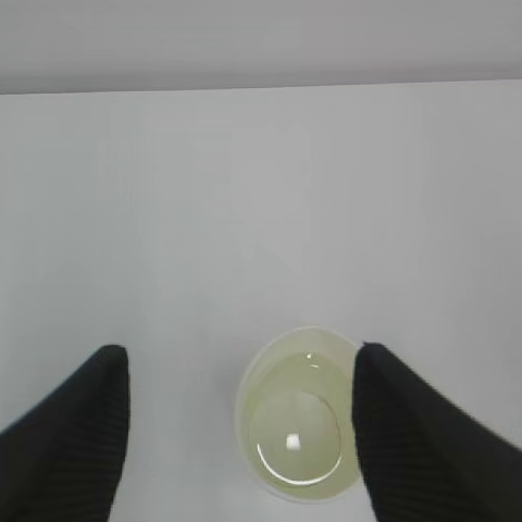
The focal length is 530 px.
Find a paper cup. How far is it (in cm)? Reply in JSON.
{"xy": [302, 430], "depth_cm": 31.3}
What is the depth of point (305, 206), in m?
0.410
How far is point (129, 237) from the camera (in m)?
0.391
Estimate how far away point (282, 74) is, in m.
0.496
